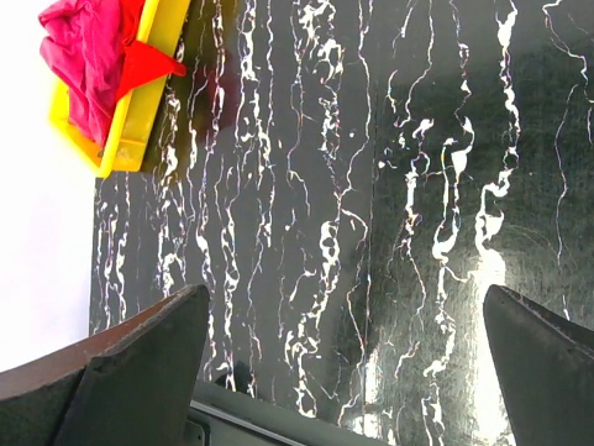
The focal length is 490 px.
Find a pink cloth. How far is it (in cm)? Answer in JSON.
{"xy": [80, 50], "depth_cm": 61.8}
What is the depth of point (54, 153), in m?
0.817
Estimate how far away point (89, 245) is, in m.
0.848
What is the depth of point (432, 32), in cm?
42.8
